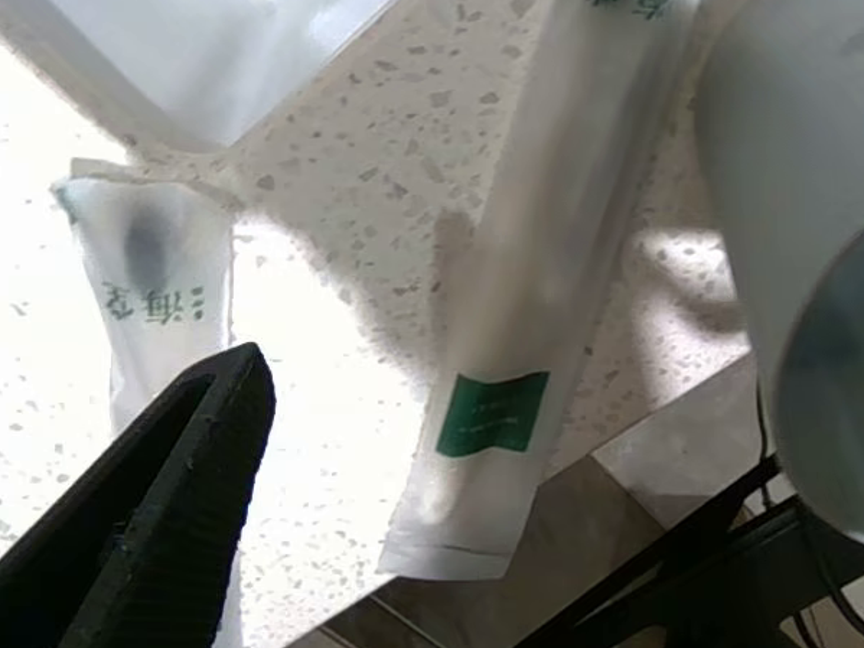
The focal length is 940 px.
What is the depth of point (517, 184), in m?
0.220
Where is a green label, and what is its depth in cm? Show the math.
Position in the image: (491, 416)
Endpoints: (446, 416), (537, 413)
Apparent span = √((537 − 446)² + (416 − 413)²) = 91 px
Physical span ≈ 2.6 cm
Distance = focal length × physical span / apparent span = 940 × 2.6 / 91 = 26.9 cm
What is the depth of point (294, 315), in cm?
25.1
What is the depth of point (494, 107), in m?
0.220
